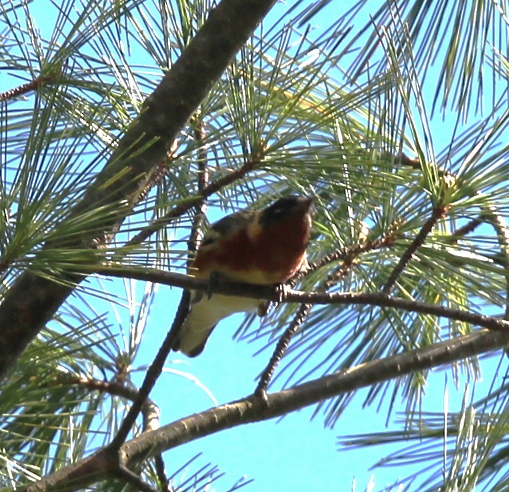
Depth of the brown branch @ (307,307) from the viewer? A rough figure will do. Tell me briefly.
From the viewpoint of this photo, the brown branch @ (307,307) is 74 centimeters away.

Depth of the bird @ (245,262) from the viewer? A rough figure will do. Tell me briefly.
From the viewpoint of this photo, the bird @ (245,262) is 79 centimeters away.

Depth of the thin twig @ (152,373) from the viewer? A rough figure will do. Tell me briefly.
From the viewpoint of this photo, the thin twig @ (152,373) is 68 centimeters away.

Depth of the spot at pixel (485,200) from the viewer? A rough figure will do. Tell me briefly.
From the viewpoint of this photo, the spot at pixel (485,200) is 66 centimeters away.

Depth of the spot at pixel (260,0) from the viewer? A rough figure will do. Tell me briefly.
From the viewpoint of this photo, the spot at pixel (260,0) is 64 centimeters away.

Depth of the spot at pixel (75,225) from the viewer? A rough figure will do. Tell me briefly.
From the viewpoint of this photo, the spot at pixel (75,225) is 57 centimeters away.

